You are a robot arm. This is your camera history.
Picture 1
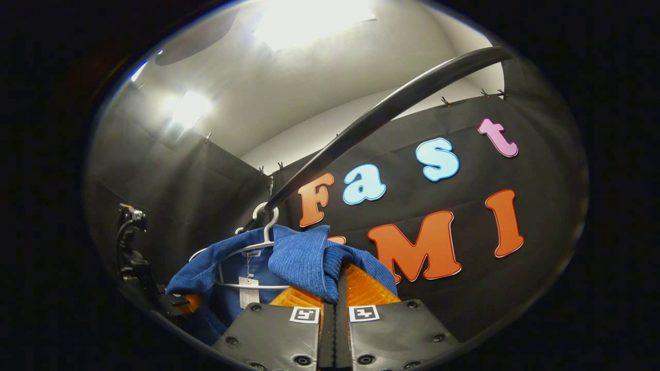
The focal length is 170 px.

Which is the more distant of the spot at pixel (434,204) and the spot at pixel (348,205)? spot at pixel (348,205)
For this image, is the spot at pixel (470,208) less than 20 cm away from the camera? No.
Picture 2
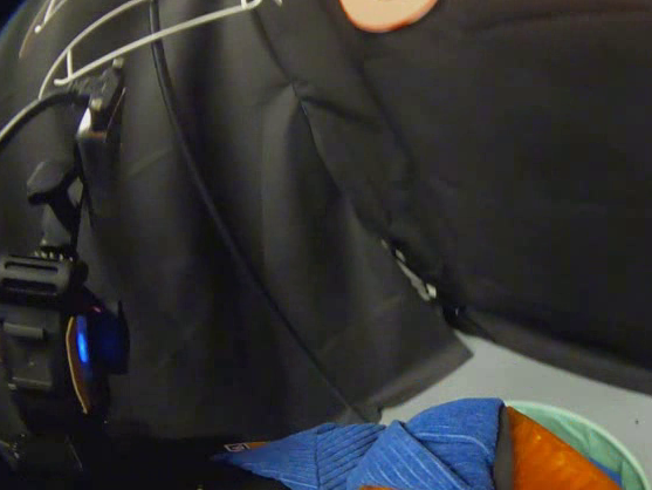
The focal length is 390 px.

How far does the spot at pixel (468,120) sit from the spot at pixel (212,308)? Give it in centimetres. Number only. 81.0
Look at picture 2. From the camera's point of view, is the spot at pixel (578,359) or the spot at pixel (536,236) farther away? spot at pixel (578,359)
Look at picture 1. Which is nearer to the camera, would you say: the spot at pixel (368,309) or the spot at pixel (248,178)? spot at pixel (368,309)
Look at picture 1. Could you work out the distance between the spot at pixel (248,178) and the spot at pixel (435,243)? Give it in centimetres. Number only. 115.8
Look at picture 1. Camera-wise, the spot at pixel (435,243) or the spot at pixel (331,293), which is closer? spot at pixel (331,293)
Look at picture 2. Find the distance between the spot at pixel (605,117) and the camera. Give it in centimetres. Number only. 44.8
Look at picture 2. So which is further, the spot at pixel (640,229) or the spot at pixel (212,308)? spot at pixel (212,308)
